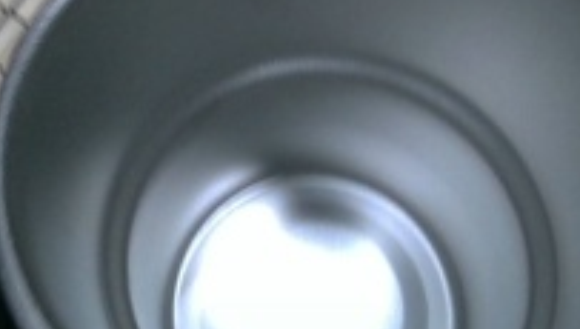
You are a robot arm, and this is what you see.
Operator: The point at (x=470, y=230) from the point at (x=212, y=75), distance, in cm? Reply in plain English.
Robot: 4.6 cm or so.
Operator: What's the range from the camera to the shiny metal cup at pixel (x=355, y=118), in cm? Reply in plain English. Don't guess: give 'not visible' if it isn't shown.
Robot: 10.3 cm.
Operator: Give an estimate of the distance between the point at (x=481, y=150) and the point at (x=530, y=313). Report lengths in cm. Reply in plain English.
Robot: approx 2.4 cm
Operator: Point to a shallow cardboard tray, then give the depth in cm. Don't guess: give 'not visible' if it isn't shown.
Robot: not visible
